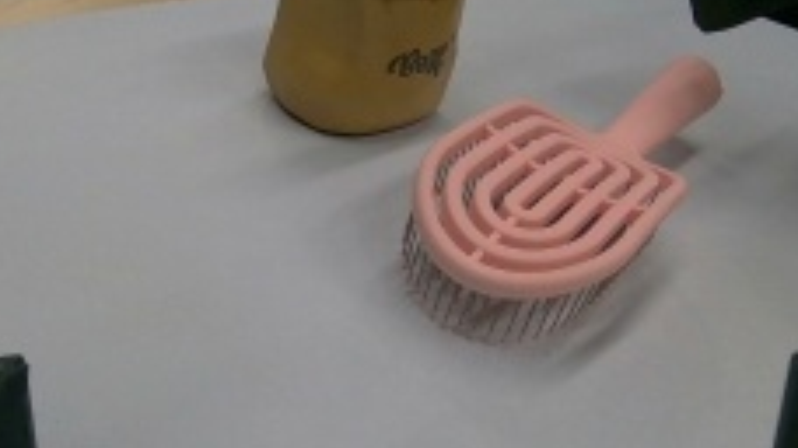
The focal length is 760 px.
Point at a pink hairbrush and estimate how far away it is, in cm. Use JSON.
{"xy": [547, 201], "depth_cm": 24.4}
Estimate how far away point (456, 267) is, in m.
0.23
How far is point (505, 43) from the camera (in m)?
0.45
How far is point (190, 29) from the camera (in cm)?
40.1
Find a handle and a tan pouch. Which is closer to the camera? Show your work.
Handle: at (684, 89), depth ≈ 34.0 cm
Tan pouch: at (362, 50), depth ≈ 30.3 cm
Compare the depths: 30.3 < 34.0
Closer to the camera: tan pouch
